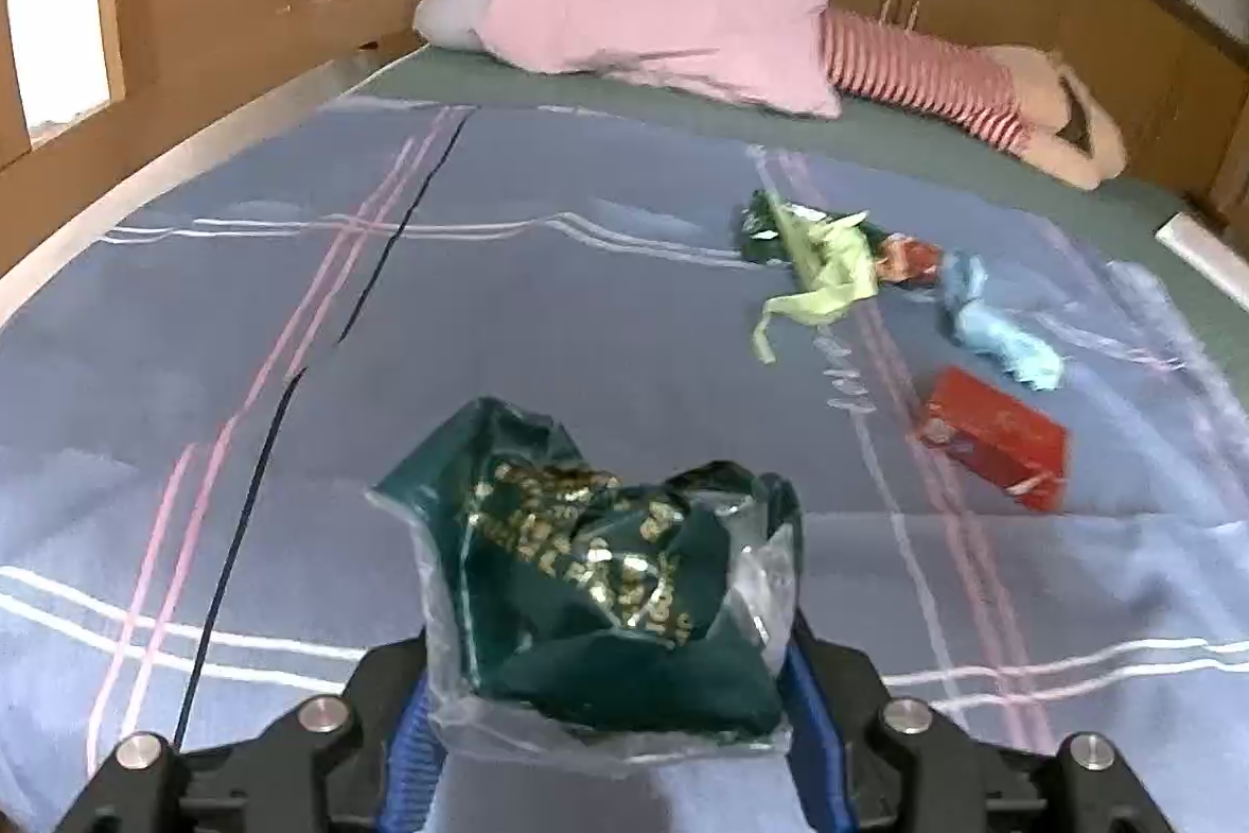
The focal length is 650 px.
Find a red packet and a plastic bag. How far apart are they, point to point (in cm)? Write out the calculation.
Red packet: at (971, 419), depth ≈ 31.4 cm
Plastic bag: at (607, 625), depth ≈ 8.3 cm
Difference across the image ≈ 19.7 cm
Depth difference = 31.4 - 8.3 = 23.1 cm
Distance = √(difference across the image² + depth difference²) = √(19.7² + 23.1²) = 30.4 cm
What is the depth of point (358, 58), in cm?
71.7
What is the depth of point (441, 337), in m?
0.334
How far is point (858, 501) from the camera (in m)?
0.290
